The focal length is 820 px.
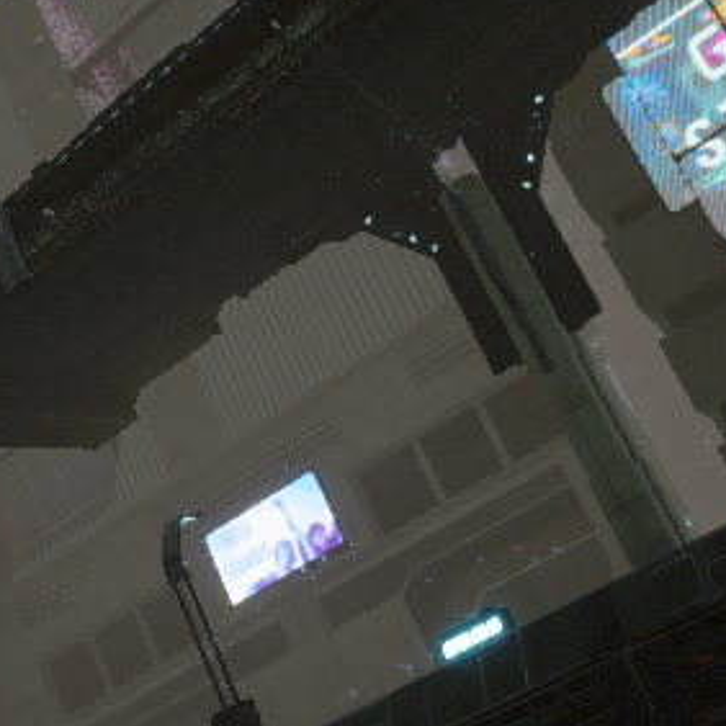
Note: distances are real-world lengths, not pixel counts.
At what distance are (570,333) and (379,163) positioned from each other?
484 centimetres

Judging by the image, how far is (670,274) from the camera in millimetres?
19716

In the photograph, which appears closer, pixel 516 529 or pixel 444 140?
pixel 444 140

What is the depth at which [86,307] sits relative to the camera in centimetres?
1728

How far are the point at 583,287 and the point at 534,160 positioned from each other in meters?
2.46

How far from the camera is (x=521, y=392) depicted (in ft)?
85.7

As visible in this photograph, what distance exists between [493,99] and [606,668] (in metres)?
9.94

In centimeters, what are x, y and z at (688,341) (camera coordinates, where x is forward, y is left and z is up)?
(1931, -804, 55)

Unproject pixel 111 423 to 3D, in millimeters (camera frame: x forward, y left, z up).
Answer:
(21036, 5788, -1547)

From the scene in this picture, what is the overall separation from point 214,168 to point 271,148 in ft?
3.33

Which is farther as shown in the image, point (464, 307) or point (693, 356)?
point (693, 356)

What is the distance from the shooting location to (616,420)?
1368cm

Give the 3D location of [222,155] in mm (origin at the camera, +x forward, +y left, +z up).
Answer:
(14749, 2181, 3386)

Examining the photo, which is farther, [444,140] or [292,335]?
[292,335]

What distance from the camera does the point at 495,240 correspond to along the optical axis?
13783 millimetres

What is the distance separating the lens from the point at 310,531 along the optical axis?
1140 inches

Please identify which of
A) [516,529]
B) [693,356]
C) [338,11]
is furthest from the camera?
[516,529]

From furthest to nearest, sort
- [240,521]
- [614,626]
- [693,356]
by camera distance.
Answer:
1. [240,521]
2. [693,356]
3. [614,626]

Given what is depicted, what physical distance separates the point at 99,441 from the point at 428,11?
526 inches

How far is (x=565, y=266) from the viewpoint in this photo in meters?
14.1

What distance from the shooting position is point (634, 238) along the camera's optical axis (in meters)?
20.3

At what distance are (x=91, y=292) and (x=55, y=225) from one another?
1.69m

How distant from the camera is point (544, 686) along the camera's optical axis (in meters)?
10.2
